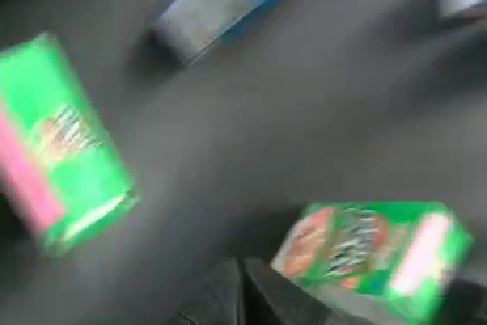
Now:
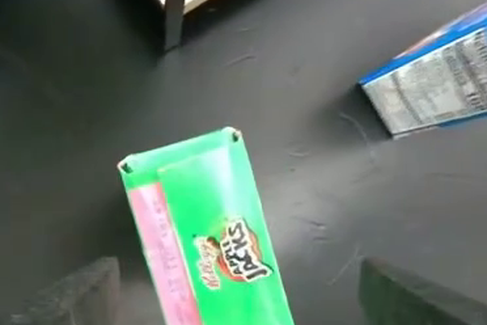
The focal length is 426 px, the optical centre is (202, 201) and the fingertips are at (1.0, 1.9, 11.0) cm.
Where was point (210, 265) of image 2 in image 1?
[51, 142]
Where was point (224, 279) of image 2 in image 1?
[65, 151]
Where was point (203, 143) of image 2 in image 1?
[21, 49]
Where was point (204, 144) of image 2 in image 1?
[22, 51]
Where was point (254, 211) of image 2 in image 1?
[79, 98]
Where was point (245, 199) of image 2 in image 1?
[68, 91]
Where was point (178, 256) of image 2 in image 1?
[23, 140]
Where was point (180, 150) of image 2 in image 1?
[2, 56]
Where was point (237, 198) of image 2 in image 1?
[61, 89]
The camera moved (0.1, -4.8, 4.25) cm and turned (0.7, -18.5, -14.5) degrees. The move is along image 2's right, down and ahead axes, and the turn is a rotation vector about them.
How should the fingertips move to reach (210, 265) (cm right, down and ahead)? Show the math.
Same point in image 1: (51, 142)
Lens distortion: small
Without the rotation = (51, 142) rotated by (-0.7, 18.5, 14.5) degrees = (211, 133)
Parallax in y = 133 - 265 = -132 px
Pixels from centre = 133 - 201 = -68 px
Depth = (focal length * move down - pixels from centre * move ahead) / parallax = (426 * (-4.8) - (-68) * 4.25) / (-132) = (-2044.8 - (-289)) / (-132) = -1755.8 / (-132) = 13.3 cm
Right of the camera = (x - centre x) * depth / focal length = (210 - 202) * 13.3 / 426 = 0.2 cm
Down from the camera = (y - centre y) * depth / focal length = (265 - 201) * 13.3 / 426 = 2.0 cm
Offset = (right, down, depth) - fingertips = (0.2, 2.0, 13.3) - (1.0, 1.9, 11.0) = (-0.8, 0.1, 2.3) cm
If I closed now, would that point be between the fingertips? no
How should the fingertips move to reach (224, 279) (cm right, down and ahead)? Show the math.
Same point in image 1: (65, 151)
Lens distortion: small
Without the rotation = (65, 151) rotated by (-0.7, 18.5, 14.5) degrees = (221, 144)
Parallax in y = 144 - 279 = -135 px
Pixels from centre = 144 - 201 = -57 px
Depth = (focal length * move down - pixels from centre * move ahead) / parallax = (426 * (-4.8) - (-57) * 4.25) / (-135) = (-2044.8 - (-242.25)) / (-135) = -1802.55 / (-135) = 13.4 cm
Right of the camera = (x - centre x) * depth / focal length = (224 - 202) * 13.4 / 426 = 0.7 cm
Down from the camera = (y - centre y) * depth / focal length = (279 - 201) * 13.4 / 426 = 2.5 cm
Offset = (right, down, depth) - fingertips = (0.7, 2.5, 13.4) - (1.0, 1.9, 11.0) = (-0.3, 0.6, 2.4) cm
If I closed now, would that point be between the fingertips? no
